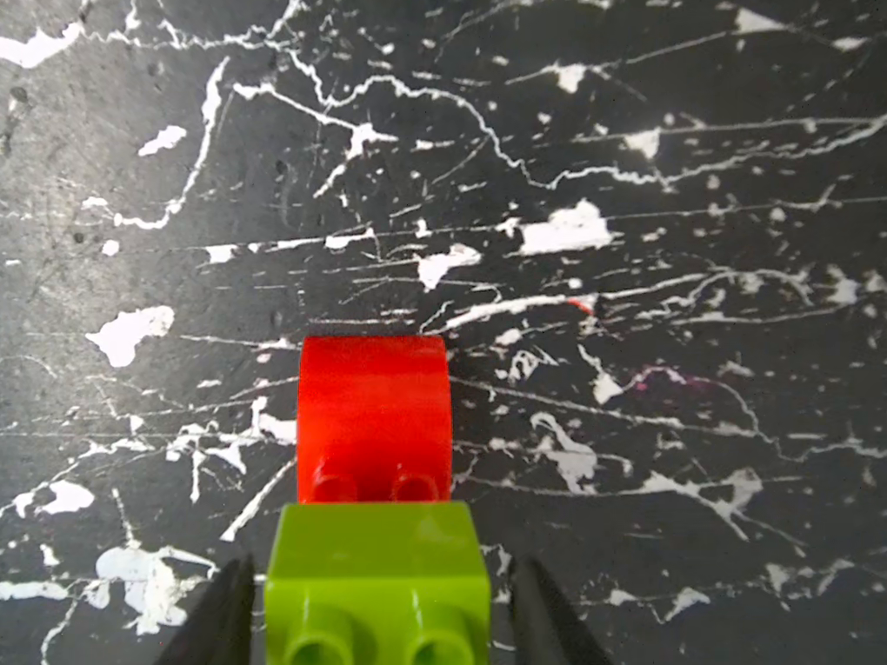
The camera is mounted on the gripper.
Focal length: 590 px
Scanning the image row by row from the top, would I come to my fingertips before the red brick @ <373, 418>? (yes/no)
No
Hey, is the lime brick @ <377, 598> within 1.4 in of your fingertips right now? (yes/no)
Yes
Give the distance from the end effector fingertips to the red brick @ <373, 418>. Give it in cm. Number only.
2.8
